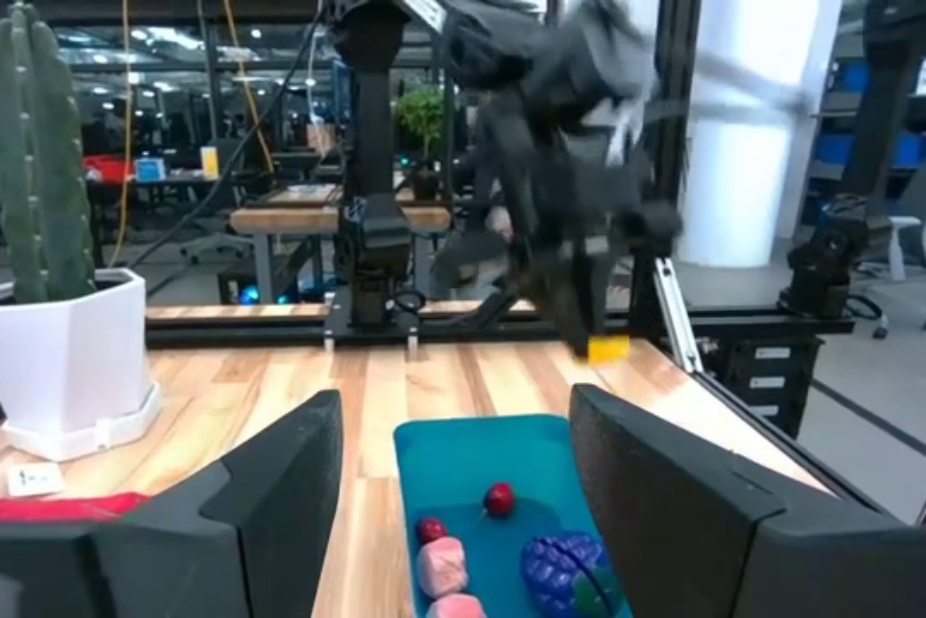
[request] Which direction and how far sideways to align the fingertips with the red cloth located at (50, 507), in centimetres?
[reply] left by 27.4 cm
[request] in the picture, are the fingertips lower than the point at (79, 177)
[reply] yes
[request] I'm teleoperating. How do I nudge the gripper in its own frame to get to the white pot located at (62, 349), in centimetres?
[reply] left by 28.9 cm, down by 12.6 cm and forward by 31.7 cm
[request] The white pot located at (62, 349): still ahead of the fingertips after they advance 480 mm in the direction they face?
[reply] no
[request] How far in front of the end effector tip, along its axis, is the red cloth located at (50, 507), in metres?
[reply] 0.241 m
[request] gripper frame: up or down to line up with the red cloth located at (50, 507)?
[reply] down
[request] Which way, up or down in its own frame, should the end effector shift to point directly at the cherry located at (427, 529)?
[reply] down
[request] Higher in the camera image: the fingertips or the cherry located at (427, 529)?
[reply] the fingertips
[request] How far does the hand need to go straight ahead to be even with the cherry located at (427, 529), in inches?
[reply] 7.8 in
